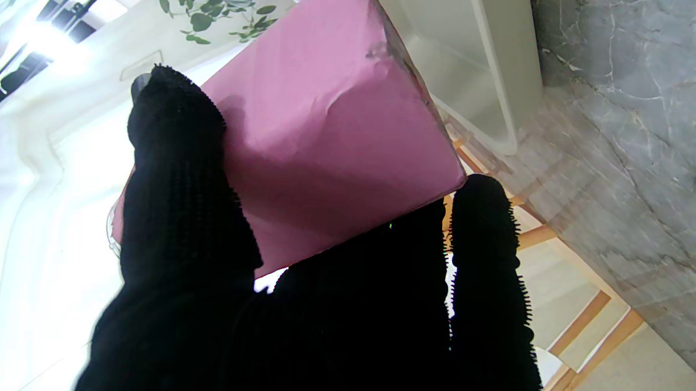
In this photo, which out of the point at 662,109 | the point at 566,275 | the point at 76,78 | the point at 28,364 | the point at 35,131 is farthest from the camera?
the point at 76,78

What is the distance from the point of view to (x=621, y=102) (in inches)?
6.97

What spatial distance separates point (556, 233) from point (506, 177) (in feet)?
0.292

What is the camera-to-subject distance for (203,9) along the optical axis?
35.92 inches

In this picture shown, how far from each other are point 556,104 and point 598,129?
0.107 feet

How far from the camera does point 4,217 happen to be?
2.332ft

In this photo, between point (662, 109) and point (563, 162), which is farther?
point (563, 162)

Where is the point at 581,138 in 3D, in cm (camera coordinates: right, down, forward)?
(16.3, -4.0, 23.1)

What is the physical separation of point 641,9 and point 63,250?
2.706 feet

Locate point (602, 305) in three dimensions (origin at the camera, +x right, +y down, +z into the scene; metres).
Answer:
(0.273, 0.118, 0.352)

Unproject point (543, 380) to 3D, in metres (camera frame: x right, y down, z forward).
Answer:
(0.194, 0.183, 0.323)

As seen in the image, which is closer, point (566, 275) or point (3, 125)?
point (566, 275)

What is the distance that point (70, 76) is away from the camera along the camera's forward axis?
0.954 metres

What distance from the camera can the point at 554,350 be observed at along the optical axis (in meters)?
0.336

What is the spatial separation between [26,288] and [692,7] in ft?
2.859

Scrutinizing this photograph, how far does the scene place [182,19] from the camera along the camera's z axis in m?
0.918

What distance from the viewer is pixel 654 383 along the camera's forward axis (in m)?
0.306

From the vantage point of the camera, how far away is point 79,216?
0.637 metres

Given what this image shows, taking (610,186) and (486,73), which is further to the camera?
(486,73)

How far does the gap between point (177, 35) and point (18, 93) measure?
1.941ft

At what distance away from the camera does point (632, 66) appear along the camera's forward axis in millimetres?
156

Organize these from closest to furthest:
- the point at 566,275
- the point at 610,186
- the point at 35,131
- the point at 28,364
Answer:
the point at 610,186, the point at 566,275, the point at 28,364, the point at 35,131

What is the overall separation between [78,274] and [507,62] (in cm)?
70.0
